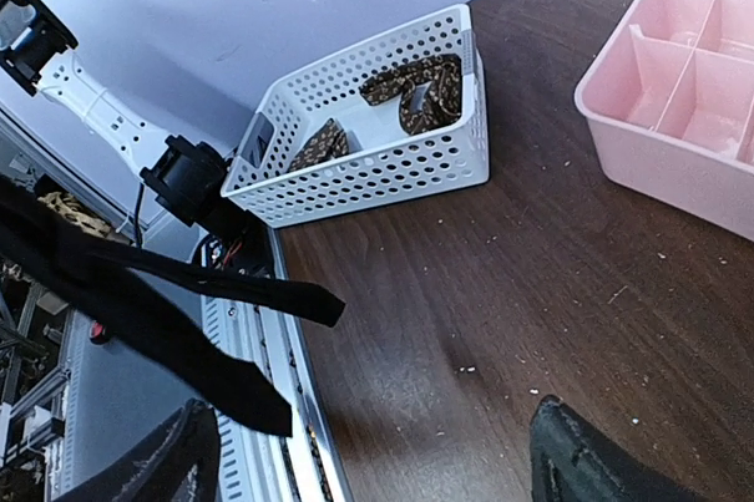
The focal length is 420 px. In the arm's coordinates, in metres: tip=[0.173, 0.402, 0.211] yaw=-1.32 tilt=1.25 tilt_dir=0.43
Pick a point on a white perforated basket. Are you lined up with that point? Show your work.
White perforated basket: pixel (396, 166)
Spot straight below the gripper: (529, 479)
Error right in the picture ≈ -0.045 m
Error up in the picture ≈ 0.258 m
Picture right, in the arm's axes = (cos(yaw), sin(yaw)) = (cos(-1.32), sin(-1.32)) = (0.248, -0.969)
Picture up, in the arm's axes = (-sin(yaw), cos(yaw)) = (0.969, 0.248)
Move = error right × picture right + error up × picture up = -0.045 × (0.248, -0.969) + 0.258 × (0.969, 0.248) = (0.239, 0.108) m
New position = tip + move = (0.173, 0.402) + (0.239, 0.108) = (0.412, 0.510) m
Distance to move = √(0.239² + 0.108²) = 0.262 m
Lined up (within 0.02 m)? 0.262 ≥ 0.02, so no
